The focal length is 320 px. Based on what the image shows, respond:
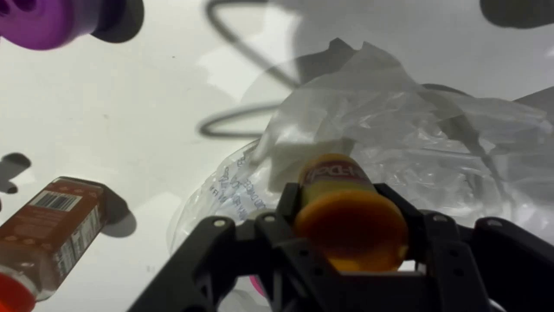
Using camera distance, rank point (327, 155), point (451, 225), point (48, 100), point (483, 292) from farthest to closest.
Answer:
point (48, 100) > point (327, 155) > point (451, 225) > point (483, 292)

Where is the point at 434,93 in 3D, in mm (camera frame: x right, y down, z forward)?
(91, -38, 185)

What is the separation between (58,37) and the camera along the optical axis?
151 millimetres

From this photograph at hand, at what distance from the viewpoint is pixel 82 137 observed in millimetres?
249

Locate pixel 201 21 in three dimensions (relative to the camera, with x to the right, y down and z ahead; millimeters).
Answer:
(-48, -85, 198)

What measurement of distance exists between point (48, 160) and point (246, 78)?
0.603 ft

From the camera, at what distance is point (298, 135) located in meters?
0.189

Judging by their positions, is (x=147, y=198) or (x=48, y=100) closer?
(x=48, y=100)

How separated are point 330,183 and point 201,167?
142 millimetres

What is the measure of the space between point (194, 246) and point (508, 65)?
0.215 metres

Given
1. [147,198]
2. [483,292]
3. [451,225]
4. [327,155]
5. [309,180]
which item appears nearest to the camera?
[483,292]

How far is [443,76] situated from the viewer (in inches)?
8.11

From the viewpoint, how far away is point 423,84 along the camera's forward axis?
0.210m

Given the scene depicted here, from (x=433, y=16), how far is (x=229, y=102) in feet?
0.456

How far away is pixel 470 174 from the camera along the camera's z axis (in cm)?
20.2

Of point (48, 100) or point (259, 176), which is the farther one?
point (48, 100)

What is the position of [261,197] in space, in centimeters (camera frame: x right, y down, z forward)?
(-1.1, 2.6, 20.7)

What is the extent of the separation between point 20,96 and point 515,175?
13.61 inches

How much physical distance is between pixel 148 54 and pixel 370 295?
19.9 centimetres

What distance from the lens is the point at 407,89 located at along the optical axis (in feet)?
0.600

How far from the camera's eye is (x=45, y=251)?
208 mm

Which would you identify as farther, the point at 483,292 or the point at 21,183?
the point at 21,183

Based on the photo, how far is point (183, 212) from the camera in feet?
0.886
